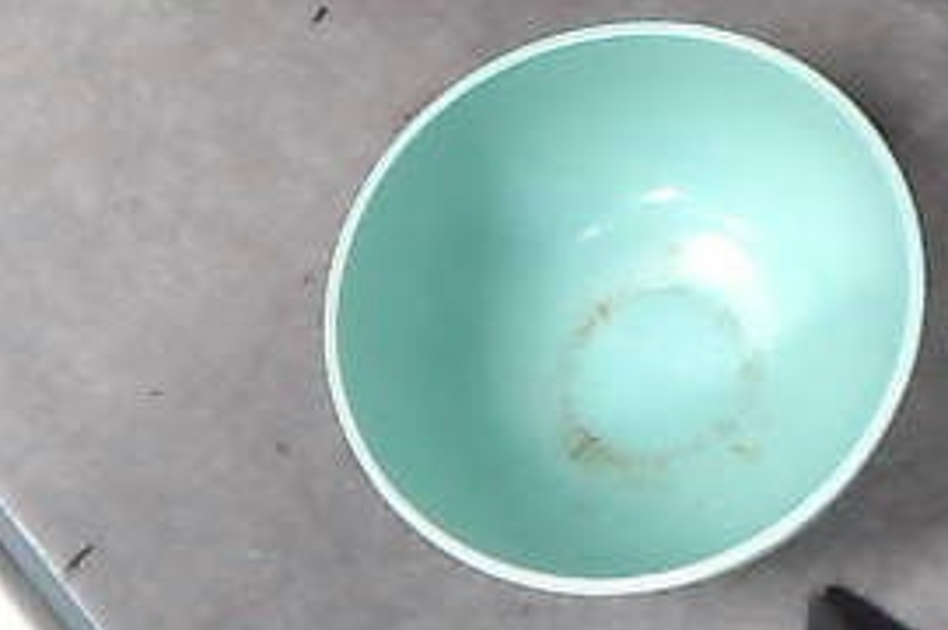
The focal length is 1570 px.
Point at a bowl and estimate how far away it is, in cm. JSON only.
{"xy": [624, 288], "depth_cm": 37.1}
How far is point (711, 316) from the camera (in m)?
0.36
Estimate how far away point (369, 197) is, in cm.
34.0
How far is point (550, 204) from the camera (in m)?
0.37
